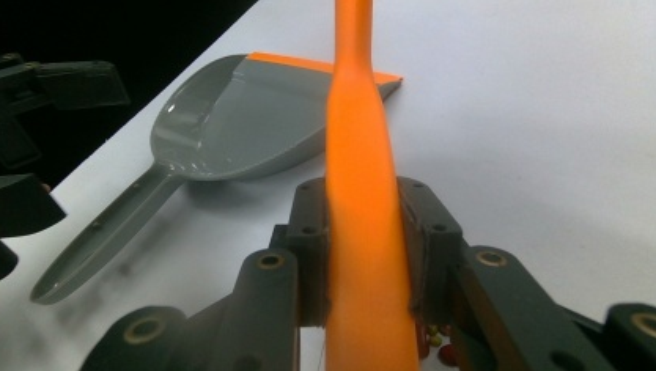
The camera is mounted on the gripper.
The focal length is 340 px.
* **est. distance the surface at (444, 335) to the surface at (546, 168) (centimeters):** 9.9
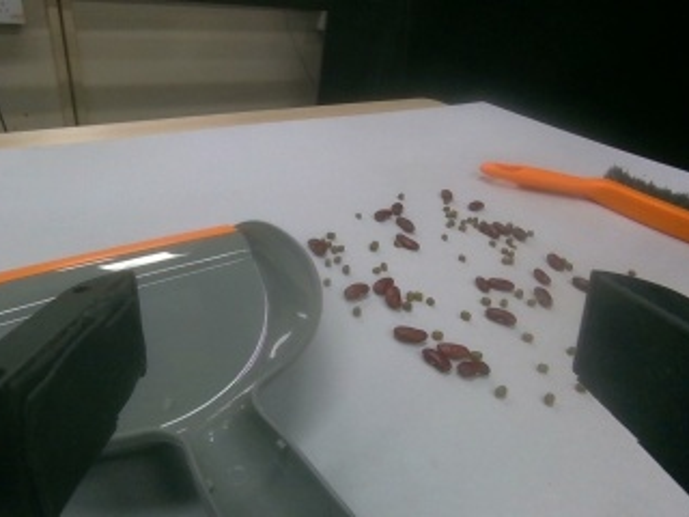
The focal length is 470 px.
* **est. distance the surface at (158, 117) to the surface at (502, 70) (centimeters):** 103.7
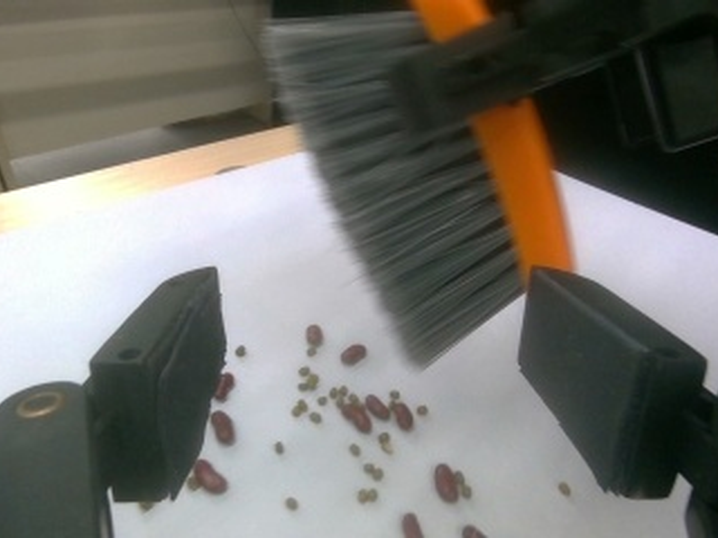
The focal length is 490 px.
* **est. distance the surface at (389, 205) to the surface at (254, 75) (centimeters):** 157.9
